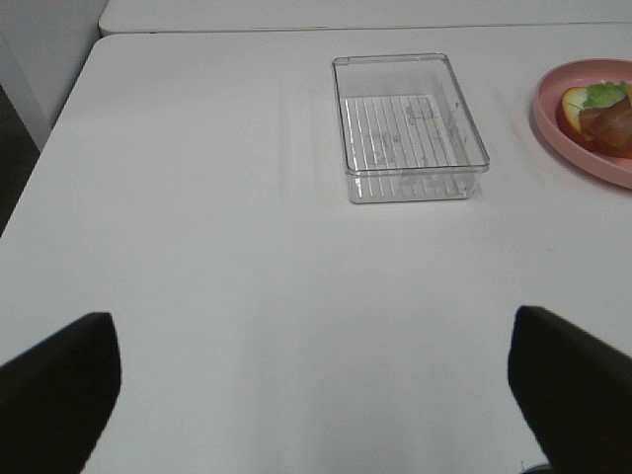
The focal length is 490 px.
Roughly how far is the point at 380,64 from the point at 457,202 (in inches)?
7.68

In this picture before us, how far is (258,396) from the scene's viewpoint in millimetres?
356

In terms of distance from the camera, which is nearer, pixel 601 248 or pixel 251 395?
pixel 251 395

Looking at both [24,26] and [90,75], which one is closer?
[24,26]

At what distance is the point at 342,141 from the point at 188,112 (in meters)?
0.191

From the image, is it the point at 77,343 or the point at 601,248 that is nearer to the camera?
the point at 77,343

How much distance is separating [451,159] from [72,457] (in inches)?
18.93

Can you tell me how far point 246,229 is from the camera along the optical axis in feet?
1.509

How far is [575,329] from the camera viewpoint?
105 millimetres

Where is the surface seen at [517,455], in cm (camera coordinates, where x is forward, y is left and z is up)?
(32.9, -13.6, -16.1)

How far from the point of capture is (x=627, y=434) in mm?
81

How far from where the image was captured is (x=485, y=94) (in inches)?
23.60

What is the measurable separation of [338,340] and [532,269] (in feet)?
0.613

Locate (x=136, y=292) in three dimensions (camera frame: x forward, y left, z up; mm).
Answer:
(415, 150, -66)

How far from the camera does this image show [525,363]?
114mm

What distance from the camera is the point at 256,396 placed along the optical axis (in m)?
0.356

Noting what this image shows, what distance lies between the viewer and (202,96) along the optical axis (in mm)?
597

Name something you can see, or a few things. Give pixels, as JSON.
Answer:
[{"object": "empty clear tray", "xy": [407, 127]}]
